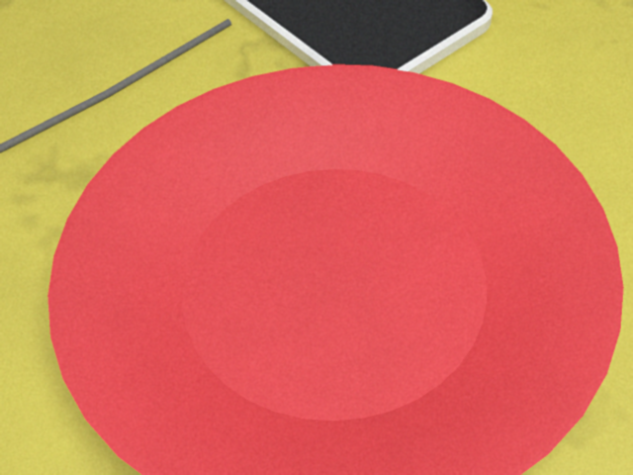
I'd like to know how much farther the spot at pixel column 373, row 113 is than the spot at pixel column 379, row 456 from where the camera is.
7.6 centimeters
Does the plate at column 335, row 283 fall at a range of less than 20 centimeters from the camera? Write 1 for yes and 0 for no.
0
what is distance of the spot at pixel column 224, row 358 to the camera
24.8 centimeters
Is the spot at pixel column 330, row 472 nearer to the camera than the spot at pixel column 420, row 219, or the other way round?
the spot at pixel column 330, row 472
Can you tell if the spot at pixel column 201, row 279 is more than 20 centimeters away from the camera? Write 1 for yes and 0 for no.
1
